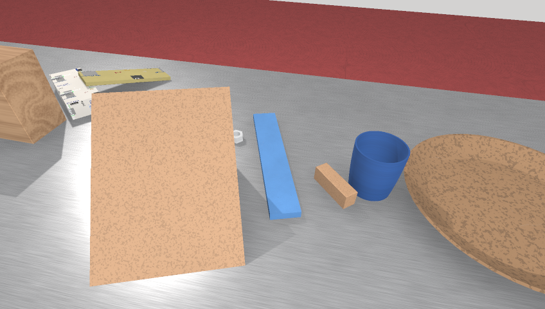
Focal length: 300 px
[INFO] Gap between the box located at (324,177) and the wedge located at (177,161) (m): 0.09
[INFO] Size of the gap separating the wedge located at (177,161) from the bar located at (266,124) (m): 0.03
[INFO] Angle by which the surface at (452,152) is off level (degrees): 28
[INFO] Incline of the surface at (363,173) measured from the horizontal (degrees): 87
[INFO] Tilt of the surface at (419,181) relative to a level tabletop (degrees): 29
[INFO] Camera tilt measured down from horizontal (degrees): 40
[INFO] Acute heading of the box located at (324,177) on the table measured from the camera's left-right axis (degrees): 60
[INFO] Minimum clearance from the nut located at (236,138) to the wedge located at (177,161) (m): 0.04
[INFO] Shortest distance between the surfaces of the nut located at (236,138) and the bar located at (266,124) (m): 0.02
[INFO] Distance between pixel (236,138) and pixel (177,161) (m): 0.12
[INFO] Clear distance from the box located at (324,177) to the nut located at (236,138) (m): 0.11
